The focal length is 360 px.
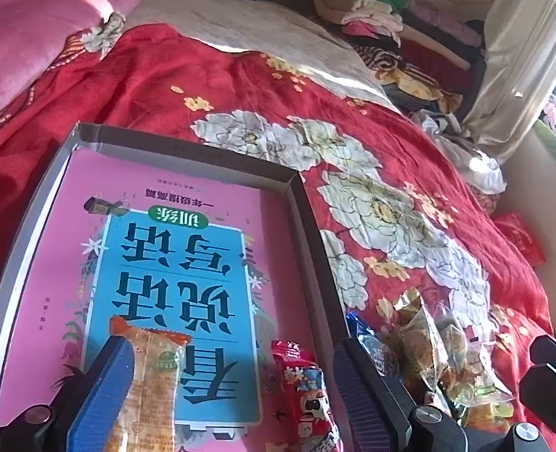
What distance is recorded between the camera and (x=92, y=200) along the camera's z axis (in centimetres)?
26.5

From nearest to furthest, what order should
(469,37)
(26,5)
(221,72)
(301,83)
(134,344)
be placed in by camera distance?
(134,344) < (26,5) < (221,72) < (301,83) < (469,37)

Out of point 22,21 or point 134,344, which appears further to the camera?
point 22,21

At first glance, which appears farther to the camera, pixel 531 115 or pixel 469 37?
pixel 469 37

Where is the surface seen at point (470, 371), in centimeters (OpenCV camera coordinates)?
(17.5, 12.3, 26.8)

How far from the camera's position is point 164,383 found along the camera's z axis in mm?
172

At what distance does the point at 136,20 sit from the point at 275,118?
0.497 m

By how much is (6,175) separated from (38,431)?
0.237 m

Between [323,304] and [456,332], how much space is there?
0.126 meters

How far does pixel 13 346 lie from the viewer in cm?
16.3

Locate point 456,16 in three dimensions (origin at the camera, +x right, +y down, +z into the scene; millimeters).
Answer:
(1157, -1322, 1795)

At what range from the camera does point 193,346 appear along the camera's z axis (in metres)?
0.221

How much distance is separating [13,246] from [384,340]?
0.294 metres

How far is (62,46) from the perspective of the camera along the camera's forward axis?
15.42 inches

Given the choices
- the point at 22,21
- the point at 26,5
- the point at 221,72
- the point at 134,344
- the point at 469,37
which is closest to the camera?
the point at 134,344

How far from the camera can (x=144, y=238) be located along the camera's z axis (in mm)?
264

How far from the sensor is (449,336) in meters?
0.275

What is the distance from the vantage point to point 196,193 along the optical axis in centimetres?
32.2

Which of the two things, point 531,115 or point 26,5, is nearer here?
point 26,5

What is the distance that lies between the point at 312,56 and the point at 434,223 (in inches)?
28.10

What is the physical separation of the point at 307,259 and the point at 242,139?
0.191 meters

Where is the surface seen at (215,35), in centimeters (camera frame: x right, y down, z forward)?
(-14.0, -46.7, 78.4)

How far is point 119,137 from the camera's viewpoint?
0.303 m
